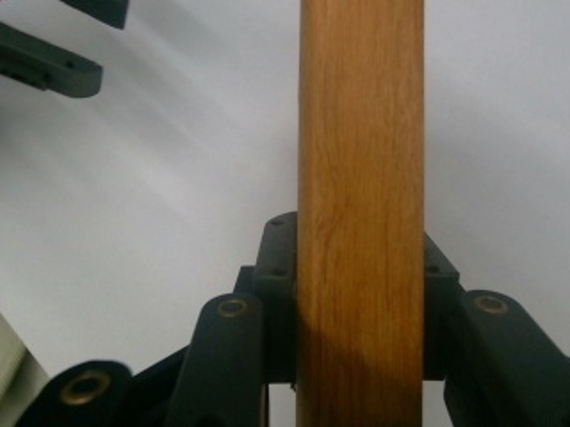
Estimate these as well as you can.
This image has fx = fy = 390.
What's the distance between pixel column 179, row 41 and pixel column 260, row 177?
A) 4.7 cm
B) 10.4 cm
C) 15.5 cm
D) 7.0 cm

B)

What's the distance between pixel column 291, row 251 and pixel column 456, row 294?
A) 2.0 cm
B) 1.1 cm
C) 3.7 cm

C)

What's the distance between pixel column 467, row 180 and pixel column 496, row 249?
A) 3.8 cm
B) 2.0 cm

A)

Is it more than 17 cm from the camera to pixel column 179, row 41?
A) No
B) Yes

B)

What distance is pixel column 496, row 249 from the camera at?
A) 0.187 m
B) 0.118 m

A)

